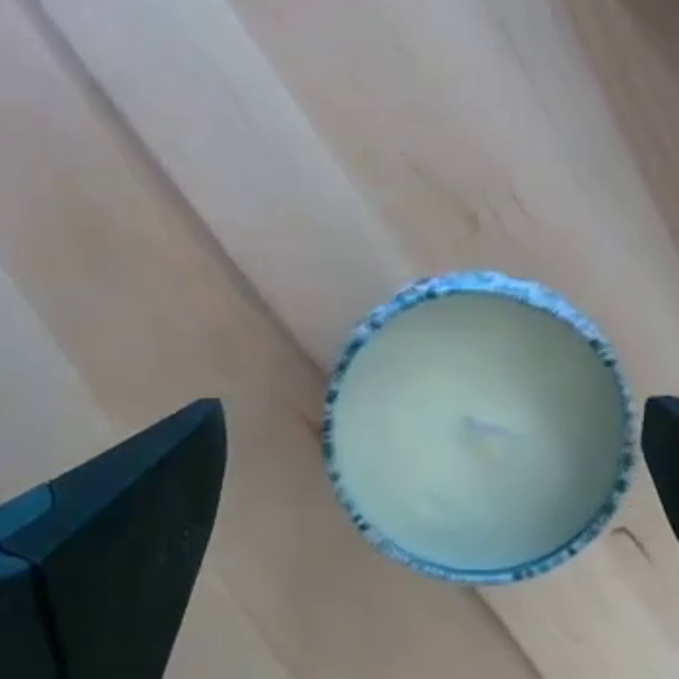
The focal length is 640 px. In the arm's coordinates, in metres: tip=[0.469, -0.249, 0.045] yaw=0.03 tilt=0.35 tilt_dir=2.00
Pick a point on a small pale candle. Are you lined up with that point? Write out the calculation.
Small pale candle: pixel (477, 424)
Going straight down, the gripper lands at: (455, 417)
Gap right in the picture ≈ 0.004 m
Gap up in the picture ≈ -0.001 m
Picture right, in the arm's axes = (cos(yaw), sin(yaw)) = (cos(0.03), sin(0.03)) = (1.000, 0.030)
Picture up, in the arm's axes = (-sin(yaw), cos(yaw)) = (-0.030, 1.000)
Move = gap right * picture right + gap up * picture up = 0.004 * (1.000, 0.030) + (-0.001) * (-0.030, 1.000) = (0.004, -0.001) m
New position = tip + move = (0.469, -0.249) + (0.004, -0.001) = (0.473, -0.250) m
Length of the move = sqrt(0.004^2 + (-0.001)^2) = 0.004 m
Lined up (within 0.02 m)? 0.004 < 0.02, so yes
